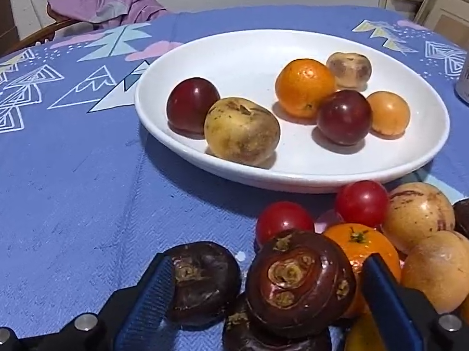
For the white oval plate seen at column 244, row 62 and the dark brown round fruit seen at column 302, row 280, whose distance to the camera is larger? My answer is the white oval plate.
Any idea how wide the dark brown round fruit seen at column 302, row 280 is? roughly 4.0 cm
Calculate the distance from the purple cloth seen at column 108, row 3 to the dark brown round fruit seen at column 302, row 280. Roughly 105.7 cm.
